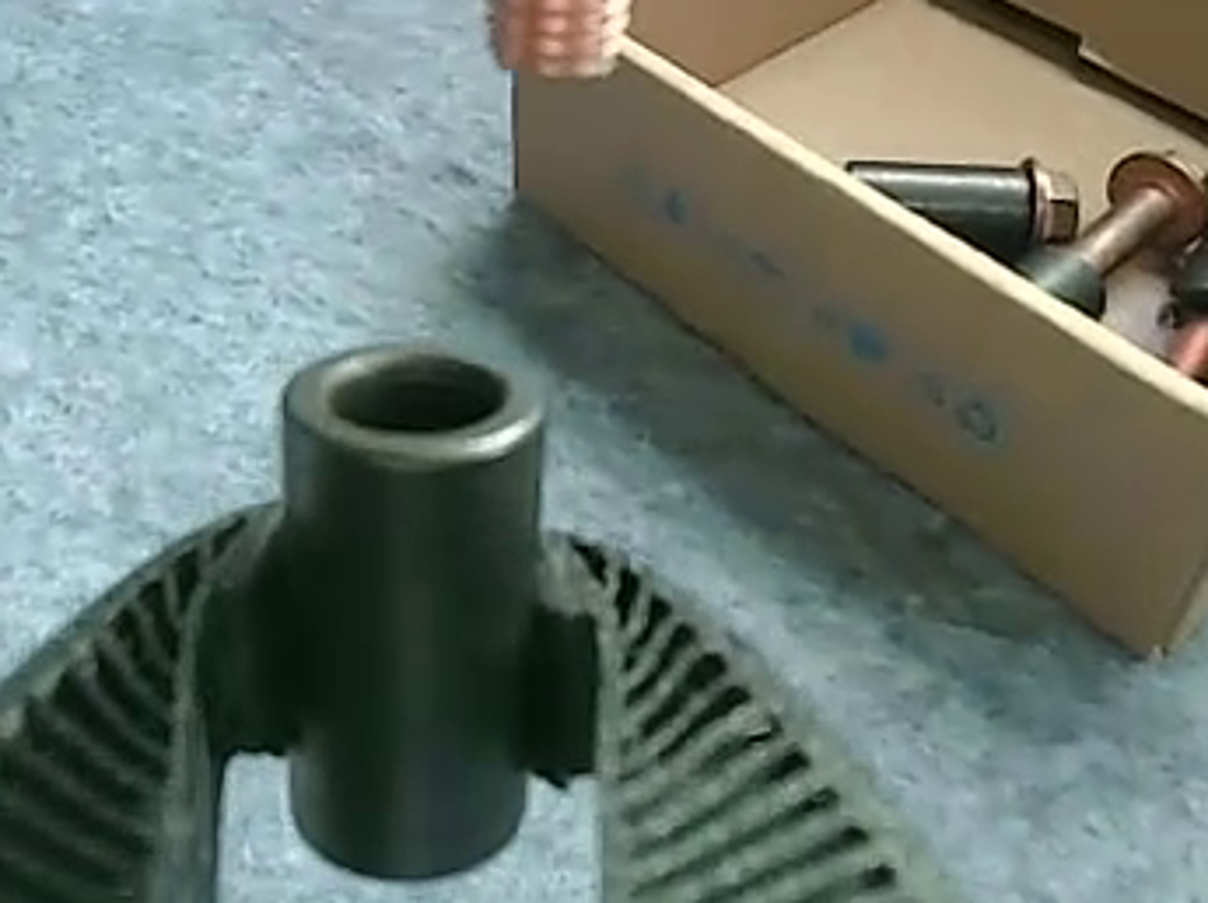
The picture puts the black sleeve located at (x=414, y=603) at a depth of 4 in.
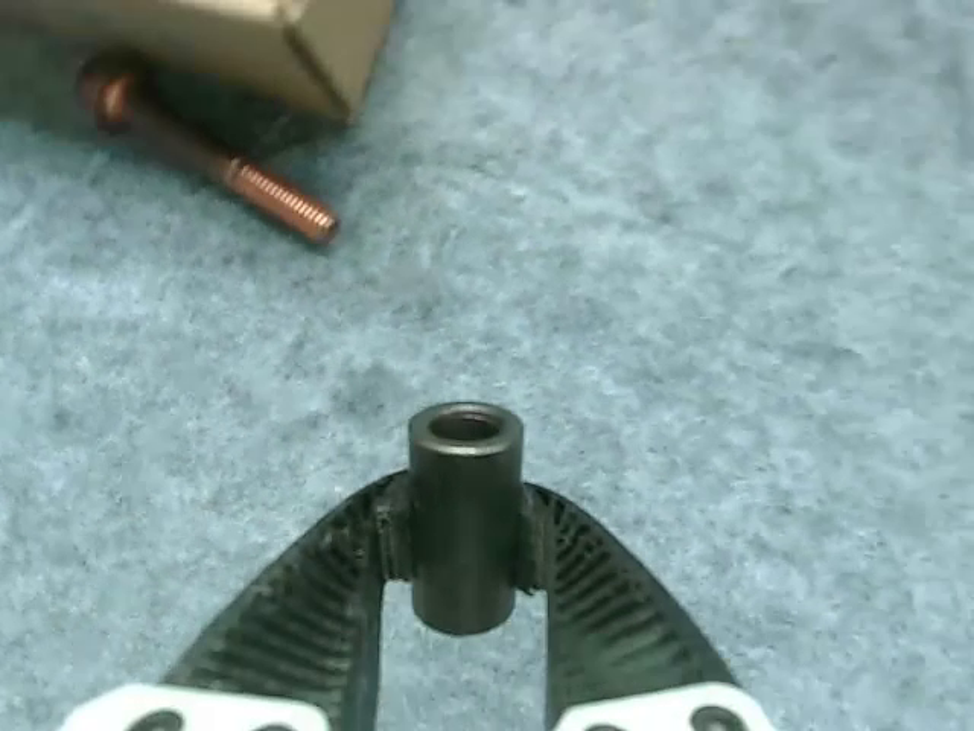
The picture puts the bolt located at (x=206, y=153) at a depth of 7 in.
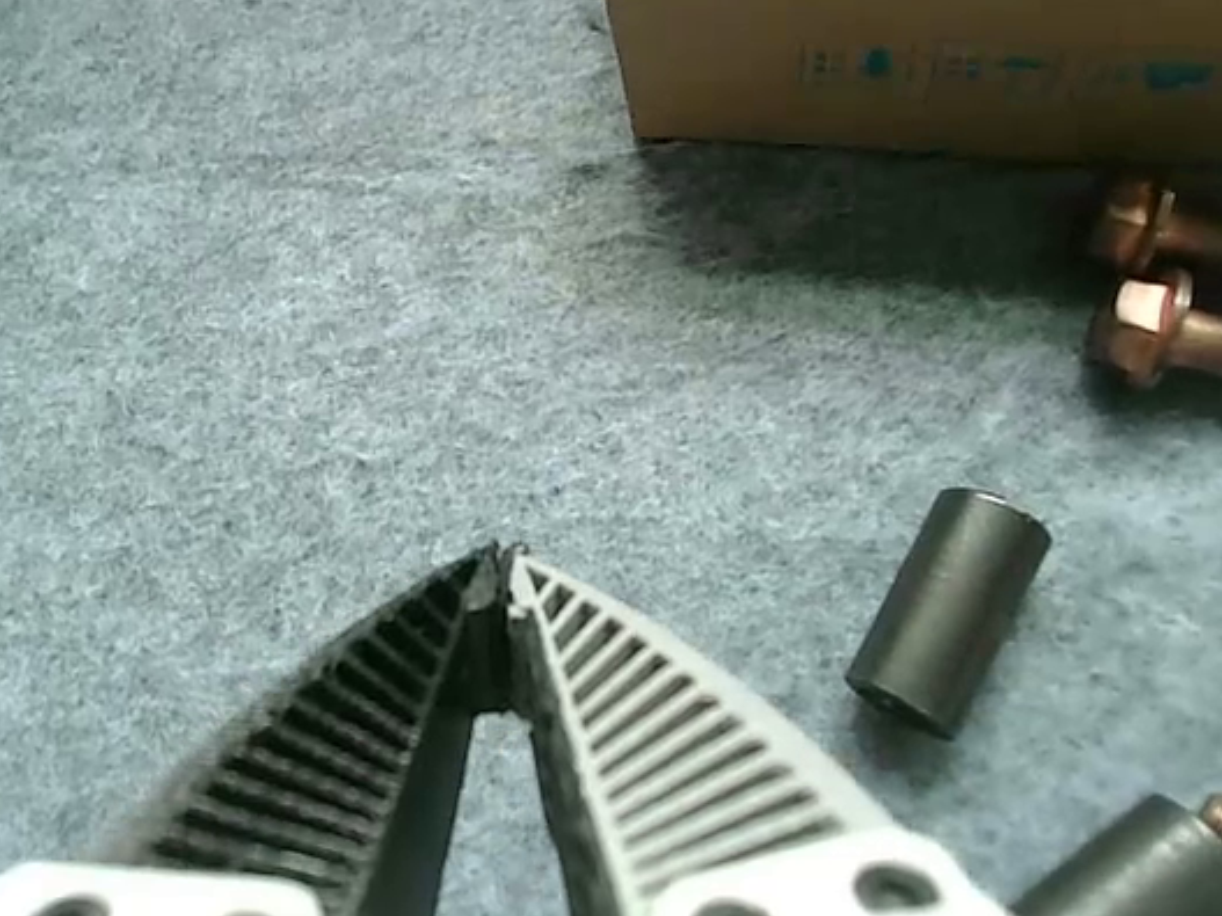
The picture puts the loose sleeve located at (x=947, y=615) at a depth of 6 in.
